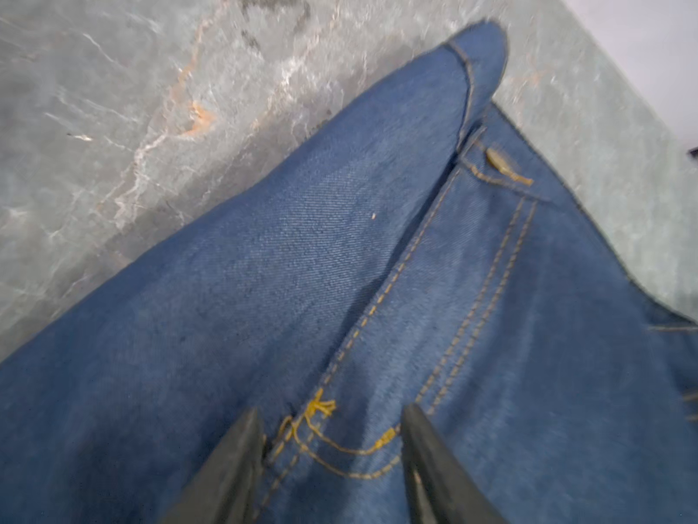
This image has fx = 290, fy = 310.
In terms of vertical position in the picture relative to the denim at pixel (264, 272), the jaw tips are further down.
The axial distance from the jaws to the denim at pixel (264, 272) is 4.1 cm.
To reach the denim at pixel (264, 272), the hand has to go left.
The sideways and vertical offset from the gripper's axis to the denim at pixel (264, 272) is 2.2 cm to the left and 3.1 cm up.
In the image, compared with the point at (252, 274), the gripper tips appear lower.
